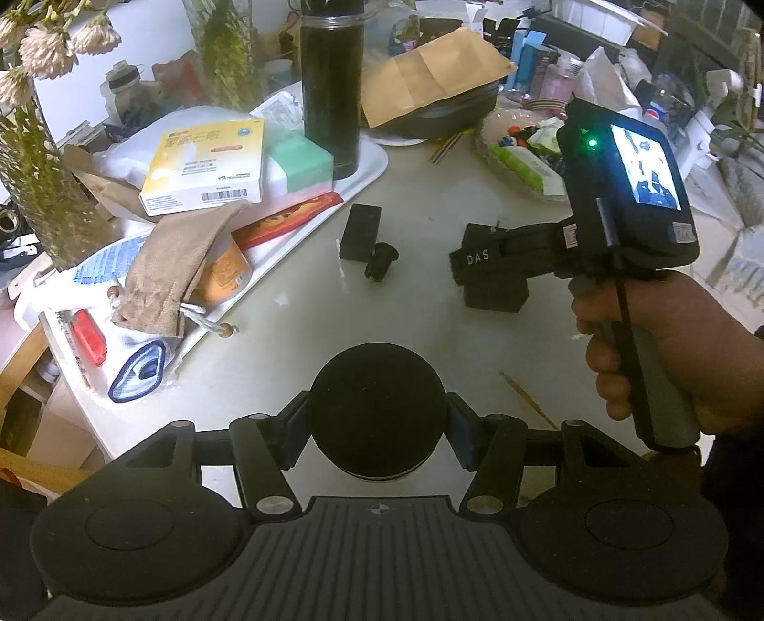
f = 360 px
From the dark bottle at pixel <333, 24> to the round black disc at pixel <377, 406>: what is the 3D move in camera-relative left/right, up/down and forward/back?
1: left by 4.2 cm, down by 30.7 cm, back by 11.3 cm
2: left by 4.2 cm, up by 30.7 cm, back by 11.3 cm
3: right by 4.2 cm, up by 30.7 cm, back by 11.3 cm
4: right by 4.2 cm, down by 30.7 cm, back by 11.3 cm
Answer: 4: right by 4.2 cm, down by 30.7 cm, back by 11.3 cm
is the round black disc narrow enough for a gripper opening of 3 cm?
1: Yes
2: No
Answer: 2: No
